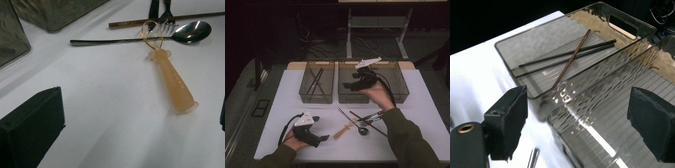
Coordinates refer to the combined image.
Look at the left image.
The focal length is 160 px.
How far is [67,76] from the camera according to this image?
166mm

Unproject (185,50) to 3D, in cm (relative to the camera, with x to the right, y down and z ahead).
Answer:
(9.3, -4.3, 19.8)

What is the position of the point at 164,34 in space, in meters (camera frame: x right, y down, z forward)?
(0.072, -0.069, 0.216)

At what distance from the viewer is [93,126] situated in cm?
13.3

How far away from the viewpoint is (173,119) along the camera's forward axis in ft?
0.453

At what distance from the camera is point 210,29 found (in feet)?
0.642

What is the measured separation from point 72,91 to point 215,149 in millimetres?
133

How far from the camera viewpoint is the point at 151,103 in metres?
0.148

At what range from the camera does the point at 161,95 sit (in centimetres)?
15.4

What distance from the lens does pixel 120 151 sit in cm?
12.2

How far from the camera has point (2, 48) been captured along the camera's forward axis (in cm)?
16.2

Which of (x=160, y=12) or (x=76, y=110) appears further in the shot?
(x=160, y=12)

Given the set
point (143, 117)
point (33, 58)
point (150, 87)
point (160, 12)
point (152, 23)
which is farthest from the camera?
point (160, 12)

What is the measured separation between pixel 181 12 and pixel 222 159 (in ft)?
0.767

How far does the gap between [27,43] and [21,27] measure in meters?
0.018

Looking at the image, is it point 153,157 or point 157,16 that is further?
point 157,16

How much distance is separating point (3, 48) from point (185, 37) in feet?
0.675
